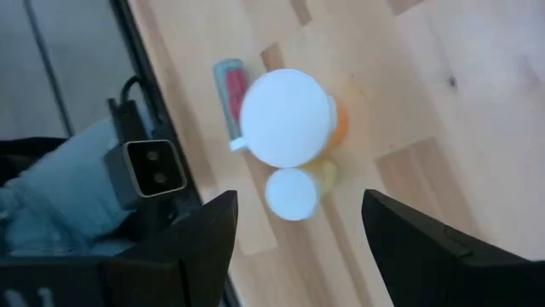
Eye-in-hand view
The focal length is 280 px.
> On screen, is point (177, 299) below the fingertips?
yes
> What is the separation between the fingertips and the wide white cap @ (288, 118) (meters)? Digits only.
0.039
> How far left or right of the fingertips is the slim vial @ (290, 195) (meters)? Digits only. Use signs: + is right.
-0.003
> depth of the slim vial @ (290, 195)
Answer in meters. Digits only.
0.134
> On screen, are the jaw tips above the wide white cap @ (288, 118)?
no
